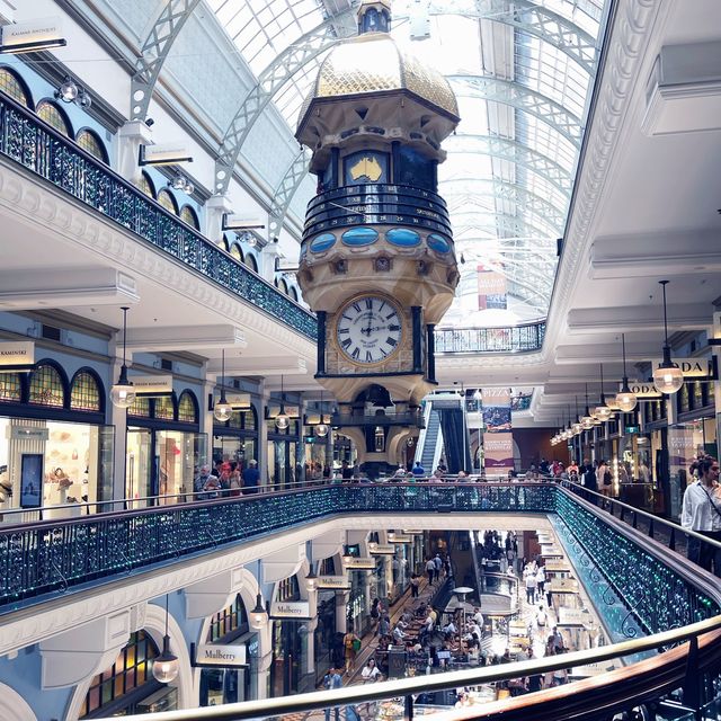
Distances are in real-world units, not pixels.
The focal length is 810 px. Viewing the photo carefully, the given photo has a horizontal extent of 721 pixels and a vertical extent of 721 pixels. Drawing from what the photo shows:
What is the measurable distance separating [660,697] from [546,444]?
52330mm

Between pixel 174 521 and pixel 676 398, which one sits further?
pixel 676 398

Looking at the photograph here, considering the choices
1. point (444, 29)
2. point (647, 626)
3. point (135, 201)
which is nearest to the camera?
point (647, 626)

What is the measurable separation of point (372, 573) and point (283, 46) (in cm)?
1989

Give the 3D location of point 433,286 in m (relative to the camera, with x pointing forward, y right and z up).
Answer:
(12.38, 1.11, 1.13)

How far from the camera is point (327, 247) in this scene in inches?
476

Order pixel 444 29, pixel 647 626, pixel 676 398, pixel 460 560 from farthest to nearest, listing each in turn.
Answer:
pixel 460 560 → pixel 444 29 → pixel 676 398 → pixel 647 626

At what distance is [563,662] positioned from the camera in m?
2.48

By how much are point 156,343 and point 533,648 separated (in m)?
16.1

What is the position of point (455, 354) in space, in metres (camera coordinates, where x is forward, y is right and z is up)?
(24.98, 2.93, 0.19)

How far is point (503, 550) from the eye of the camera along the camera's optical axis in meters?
46.6

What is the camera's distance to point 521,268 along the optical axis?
51.9 m

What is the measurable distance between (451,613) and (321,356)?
19.5 meters

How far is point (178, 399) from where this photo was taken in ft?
61.8

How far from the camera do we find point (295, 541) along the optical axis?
17.1 metres

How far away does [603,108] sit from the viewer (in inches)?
282

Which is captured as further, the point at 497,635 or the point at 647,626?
the point at 497,635

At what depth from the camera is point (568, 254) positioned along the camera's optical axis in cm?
1231

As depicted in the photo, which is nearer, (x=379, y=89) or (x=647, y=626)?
(x=647, y=626)

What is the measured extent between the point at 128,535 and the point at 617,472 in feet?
69.9

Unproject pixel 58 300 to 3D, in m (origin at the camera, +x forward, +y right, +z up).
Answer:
(10.26, -3.82, 0.76)

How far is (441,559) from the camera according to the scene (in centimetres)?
4106

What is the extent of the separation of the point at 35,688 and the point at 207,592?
397cm
